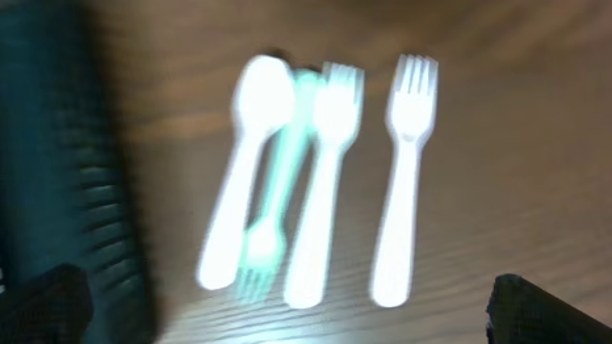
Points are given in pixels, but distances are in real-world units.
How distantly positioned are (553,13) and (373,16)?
0.12 meters

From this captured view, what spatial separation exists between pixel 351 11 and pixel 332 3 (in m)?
0.01

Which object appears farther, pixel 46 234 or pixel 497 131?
pixel 46 234

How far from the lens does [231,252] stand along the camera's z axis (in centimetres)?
29.7

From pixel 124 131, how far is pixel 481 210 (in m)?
0.25

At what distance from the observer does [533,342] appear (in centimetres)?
8.4

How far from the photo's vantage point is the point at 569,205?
0.28m

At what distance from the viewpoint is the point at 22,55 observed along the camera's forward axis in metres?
0.30

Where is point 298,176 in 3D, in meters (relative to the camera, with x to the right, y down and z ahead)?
(-0.005, 0.003, 0.292)

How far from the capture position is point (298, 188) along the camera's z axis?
0.959ft

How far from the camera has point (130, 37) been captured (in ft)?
0.99

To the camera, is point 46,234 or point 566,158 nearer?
point 566,158

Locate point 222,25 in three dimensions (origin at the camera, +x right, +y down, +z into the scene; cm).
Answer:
(-5.9, -10.4, 29.5)

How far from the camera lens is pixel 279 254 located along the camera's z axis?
0.965ft

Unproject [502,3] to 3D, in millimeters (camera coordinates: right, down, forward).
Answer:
(129, -111, 278)

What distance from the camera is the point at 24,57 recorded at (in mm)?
304

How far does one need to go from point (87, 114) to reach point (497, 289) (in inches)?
10.62

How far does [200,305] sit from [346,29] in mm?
216

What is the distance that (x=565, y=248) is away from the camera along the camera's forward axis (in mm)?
278

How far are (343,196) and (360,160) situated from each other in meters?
0.03
